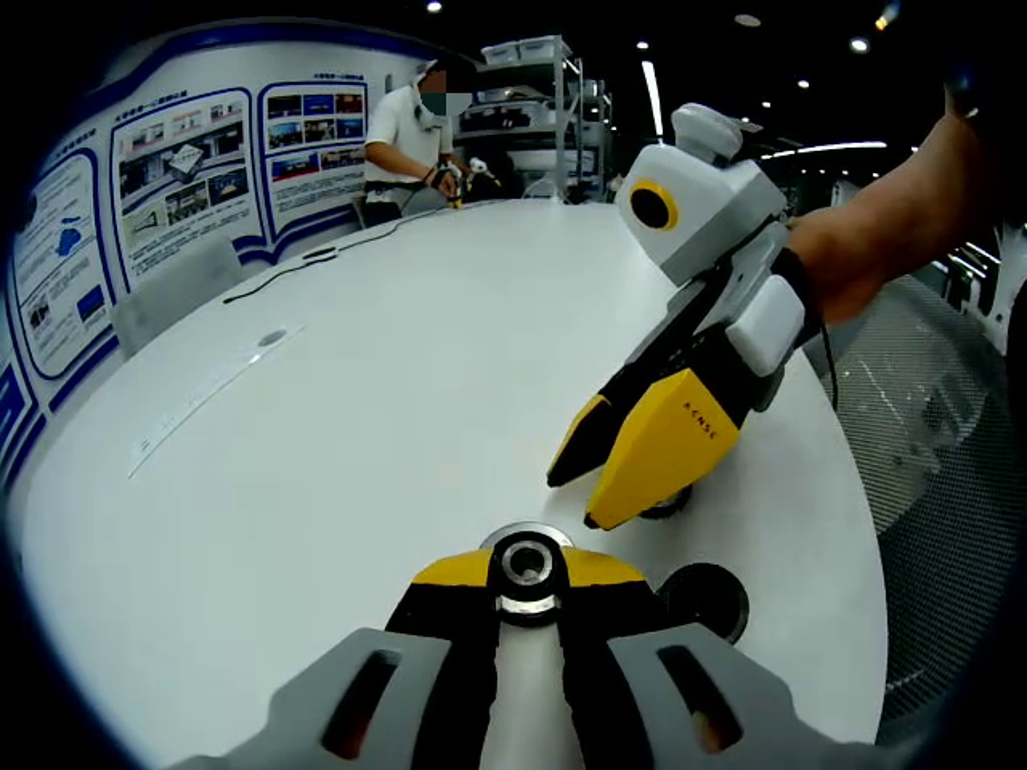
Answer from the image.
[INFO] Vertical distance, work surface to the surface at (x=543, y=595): 1.6 centimeters.
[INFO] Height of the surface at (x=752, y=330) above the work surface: 11.0 centimeters.
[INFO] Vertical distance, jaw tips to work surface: 2.6 centimeters.
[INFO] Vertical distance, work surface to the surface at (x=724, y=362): 10.0 centimeters.
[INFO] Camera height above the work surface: 14.3 centimeters.
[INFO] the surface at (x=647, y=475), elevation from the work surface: 7.8 centimeters.
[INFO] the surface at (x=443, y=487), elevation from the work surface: 0.0 centimeters.
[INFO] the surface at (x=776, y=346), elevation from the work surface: 10.8 centimeters.
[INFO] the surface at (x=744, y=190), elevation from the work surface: 14.7 centimeters.
